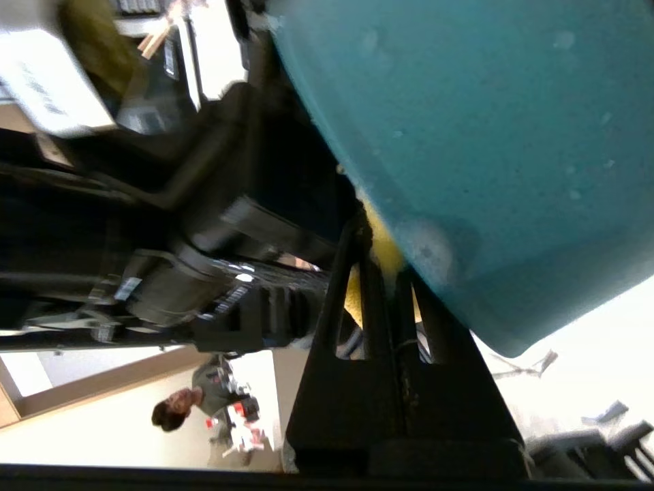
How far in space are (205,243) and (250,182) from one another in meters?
0.039

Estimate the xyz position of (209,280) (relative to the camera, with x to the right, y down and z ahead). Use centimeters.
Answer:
(-4.8, 1.4, 18.1)

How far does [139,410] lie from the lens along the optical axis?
4179 millimetres

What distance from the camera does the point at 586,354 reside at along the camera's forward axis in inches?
11.28

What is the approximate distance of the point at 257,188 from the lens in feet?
0.418

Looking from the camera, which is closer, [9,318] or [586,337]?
[9,318]

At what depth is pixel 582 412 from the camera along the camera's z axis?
1.068 meters

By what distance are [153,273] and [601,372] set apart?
279 millimetres

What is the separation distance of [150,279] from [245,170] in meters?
0.082

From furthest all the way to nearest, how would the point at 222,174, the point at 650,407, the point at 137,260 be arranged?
1. the point at 650,407
2. the point at 137,260
3. the point at 222,174

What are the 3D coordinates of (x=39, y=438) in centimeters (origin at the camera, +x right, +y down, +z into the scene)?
(-253.2, 169.9, 389.6)

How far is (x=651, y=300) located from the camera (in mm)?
243

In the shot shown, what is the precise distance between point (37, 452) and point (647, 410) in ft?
15.994

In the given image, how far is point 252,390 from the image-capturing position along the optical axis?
72.66 inches

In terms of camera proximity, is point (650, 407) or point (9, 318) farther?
point (650, 407)

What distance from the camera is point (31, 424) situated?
151.65 inches

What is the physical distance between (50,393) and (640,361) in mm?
4973

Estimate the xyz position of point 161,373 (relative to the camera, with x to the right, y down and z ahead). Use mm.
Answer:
(-1620, 1248, 4320)

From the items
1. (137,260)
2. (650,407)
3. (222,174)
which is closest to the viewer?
(222,174)

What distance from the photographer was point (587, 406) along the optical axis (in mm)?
1054

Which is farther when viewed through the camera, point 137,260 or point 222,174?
point 137,260

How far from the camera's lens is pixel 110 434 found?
4.121 m

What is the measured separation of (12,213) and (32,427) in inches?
185.92
